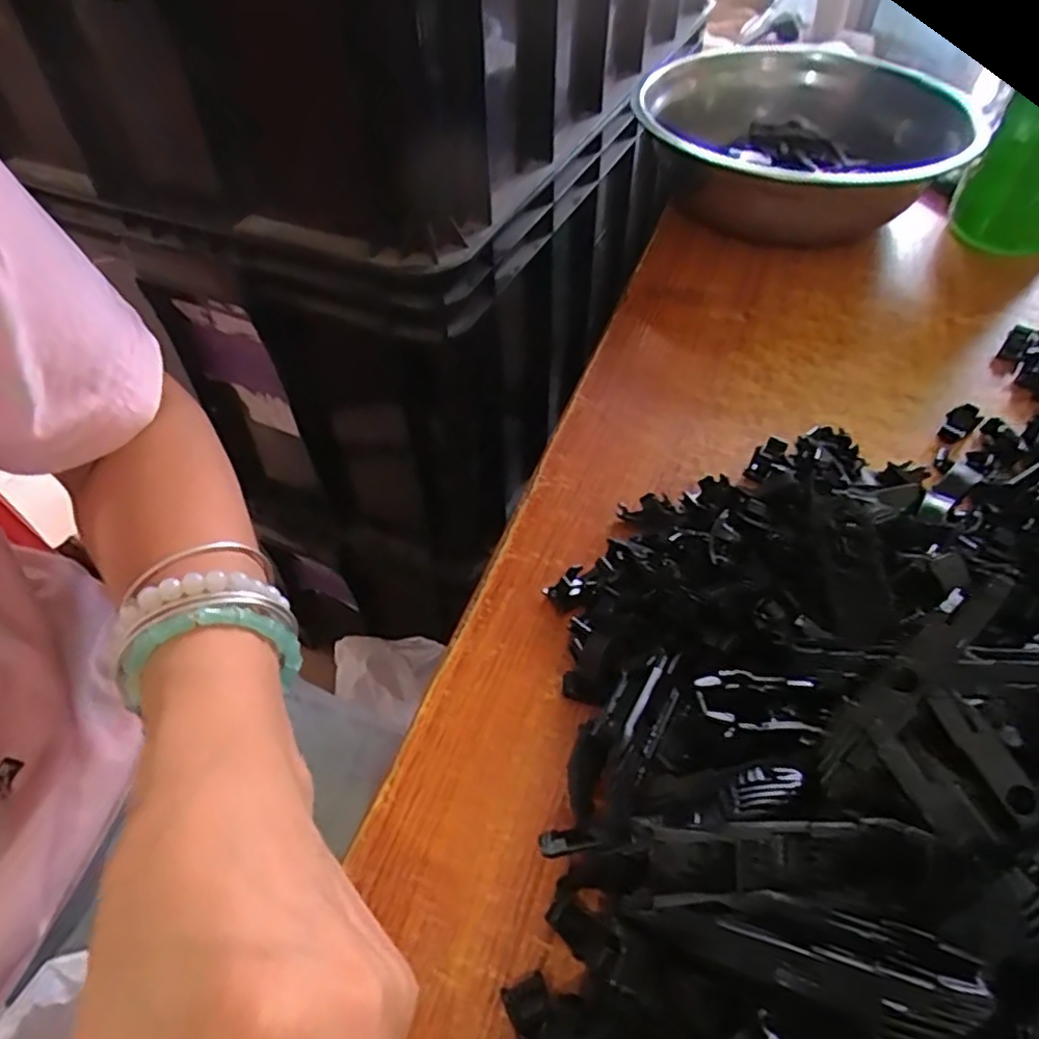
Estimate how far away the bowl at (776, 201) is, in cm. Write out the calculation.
Edges: (657, 152), (990, 135)
True size ≈ 20.8 cm
Apparent size = √((990 − 657)² + (152 − 135)²) = 333 px
Focal length ≈ 700 px
Distance from the camera = focal length × true size ÷ apparent size = 700 × 20.8 ÷ 333 = 43.7 cm
